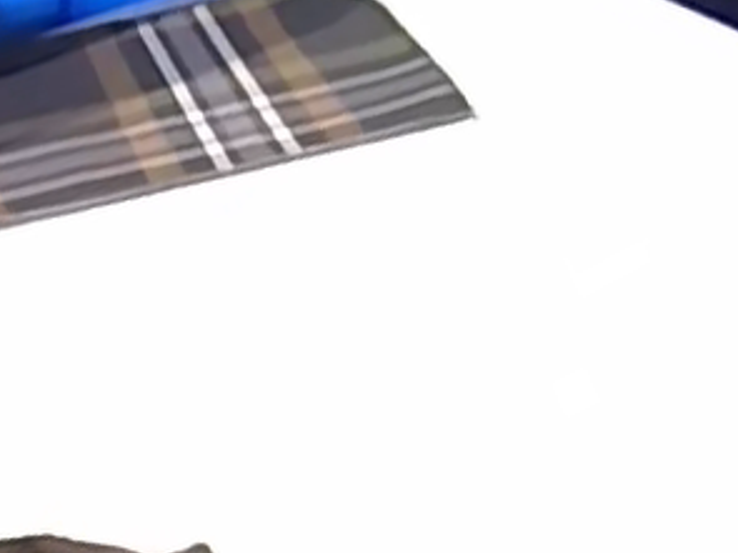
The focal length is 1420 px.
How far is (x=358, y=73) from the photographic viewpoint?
1.984 ft

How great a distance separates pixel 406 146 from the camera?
1.875 ft

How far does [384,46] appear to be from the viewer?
61.4 cm

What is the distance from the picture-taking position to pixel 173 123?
578 mm

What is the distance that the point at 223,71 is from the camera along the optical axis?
1.987 ft

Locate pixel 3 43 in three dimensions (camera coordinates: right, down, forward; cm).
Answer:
(-16.6, -10.6, 64.6)

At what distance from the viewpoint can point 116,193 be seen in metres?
0.54

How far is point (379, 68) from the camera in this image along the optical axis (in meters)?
0.60

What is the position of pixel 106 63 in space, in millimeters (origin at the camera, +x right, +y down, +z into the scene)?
(-116, -93, 626)

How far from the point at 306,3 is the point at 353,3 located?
2.3 cm

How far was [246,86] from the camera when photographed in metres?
0.60

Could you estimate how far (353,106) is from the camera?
0.58 m

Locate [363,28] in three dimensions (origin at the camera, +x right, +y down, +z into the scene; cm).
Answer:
(-0.3, -10.7, 62.7)
